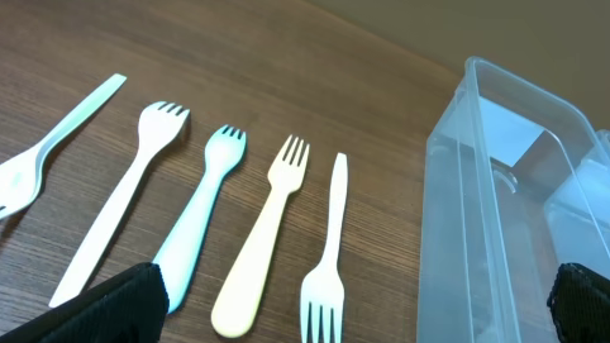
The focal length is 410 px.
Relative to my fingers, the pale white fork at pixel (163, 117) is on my left.
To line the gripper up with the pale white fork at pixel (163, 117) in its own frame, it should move 0.139 m left and 0.041 m down.
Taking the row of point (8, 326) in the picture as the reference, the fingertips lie above it.
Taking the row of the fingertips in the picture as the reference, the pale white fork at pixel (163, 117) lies above it.
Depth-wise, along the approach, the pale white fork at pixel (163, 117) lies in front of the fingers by 0.193 m.
